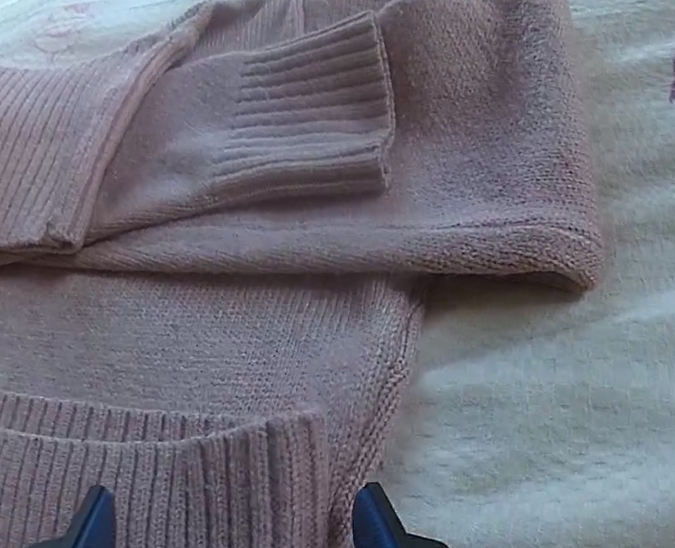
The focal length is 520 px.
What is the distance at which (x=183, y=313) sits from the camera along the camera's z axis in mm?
181

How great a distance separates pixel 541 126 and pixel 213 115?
14.0 cm

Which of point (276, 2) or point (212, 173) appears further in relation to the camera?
point (276, 2)

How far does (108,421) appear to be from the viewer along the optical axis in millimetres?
157

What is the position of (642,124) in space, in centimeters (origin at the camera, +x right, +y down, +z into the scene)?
(12.1, -6.2, 17.1)

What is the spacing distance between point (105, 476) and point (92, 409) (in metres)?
0.031

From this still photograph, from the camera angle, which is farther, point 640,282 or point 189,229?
point 189,229

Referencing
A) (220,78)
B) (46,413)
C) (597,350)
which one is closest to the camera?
(597,350)

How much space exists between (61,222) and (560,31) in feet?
0.736

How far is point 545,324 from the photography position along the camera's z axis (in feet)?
0.480

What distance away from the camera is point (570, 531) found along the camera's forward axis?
0.365 feet

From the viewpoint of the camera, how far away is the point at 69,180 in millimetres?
206

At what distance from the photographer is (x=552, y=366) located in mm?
138

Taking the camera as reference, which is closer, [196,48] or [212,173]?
[212,173]

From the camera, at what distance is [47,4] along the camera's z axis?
363 millimetres

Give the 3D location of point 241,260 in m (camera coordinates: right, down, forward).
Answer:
(-0.033, -0.005, 0.179)

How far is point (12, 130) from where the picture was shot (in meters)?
0.241

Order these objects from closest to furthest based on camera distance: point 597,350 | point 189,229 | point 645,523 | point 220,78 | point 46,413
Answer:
point 645,523 → point 597,350 → point 46,413 → point 189,229 → point 220,78

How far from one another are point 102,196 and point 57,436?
11.3cm

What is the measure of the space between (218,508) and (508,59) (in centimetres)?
19.1

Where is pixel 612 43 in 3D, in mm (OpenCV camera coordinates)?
(125, -105, 189)

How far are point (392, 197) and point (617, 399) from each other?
0.330 ft

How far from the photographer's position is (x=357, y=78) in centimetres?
20.5
